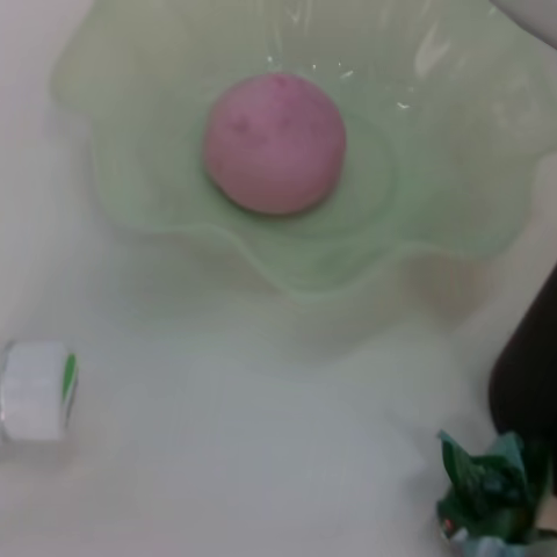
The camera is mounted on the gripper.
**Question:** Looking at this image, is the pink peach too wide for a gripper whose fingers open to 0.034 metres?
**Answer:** Yes.

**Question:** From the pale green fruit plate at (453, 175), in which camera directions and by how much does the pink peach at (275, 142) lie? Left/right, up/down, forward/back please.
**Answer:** Left by 0.085 metres, up by 0.009 metres, back by 0.039 metres.

